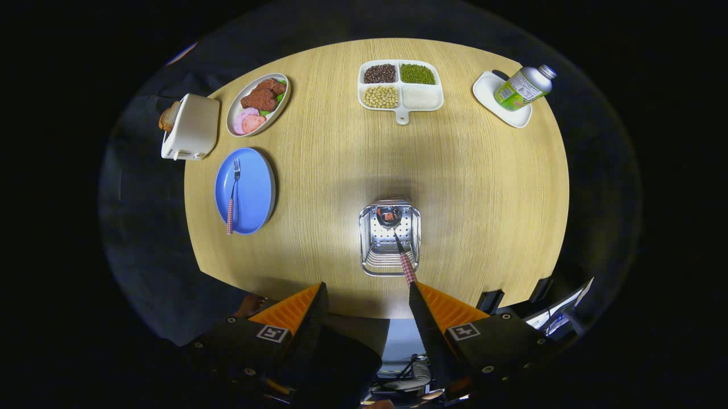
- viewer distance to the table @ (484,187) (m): 0.28
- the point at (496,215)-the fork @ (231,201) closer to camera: point at (496,215)
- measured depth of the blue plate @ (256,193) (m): 0.35
